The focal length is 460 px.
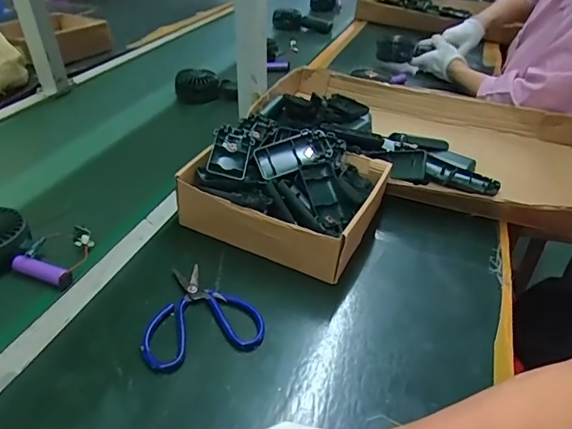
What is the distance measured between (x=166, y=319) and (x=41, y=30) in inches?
26.93

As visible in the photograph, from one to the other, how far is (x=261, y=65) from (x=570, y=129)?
52.8cm

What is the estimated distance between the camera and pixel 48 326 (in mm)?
439

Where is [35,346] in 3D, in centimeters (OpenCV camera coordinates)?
(-22.8, 12.0, 41.8)

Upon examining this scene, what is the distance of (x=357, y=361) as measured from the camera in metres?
0.424

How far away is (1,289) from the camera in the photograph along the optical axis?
0.491 meters

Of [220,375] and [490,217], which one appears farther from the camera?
[490,217]

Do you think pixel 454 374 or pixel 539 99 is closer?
pixel 454 374

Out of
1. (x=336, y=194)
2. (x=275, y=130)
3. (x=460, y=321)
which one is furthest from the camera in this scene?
(x=275, y=130)

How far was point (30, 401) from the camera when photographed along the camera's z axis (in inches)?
14.79

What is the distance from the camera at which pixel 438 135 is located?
34.20 inches

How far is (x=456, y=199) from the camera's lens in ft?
1.974

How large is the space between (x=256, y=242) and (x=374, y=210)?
18.5 cm

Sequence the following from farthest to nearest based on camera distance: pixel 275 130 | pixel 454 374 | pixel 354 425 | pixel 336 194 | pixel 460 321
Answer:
pixel 275 130 > pixel 336 194 > pixel 460 321 > pixel 454 374 > pixel 354 425

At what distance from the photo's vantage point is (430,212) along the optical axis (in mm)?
634

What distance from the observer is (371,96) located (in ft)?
2.863

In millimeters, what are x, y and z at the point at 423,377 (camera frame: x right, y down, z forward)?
(126, 149, 419)

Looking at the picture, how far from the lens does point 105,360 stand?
40.8 centimetres

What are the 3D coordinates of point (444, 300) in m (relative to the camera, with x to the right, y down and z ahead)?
(0.170, 0.092, 0.494)

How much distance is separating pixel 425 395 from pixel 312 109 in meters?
0.496

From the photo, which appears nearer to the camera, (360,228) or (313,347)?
(313,347)

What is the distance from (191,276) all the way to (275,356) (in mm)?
130

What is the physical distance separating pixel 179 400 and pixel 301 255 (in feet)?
0.611
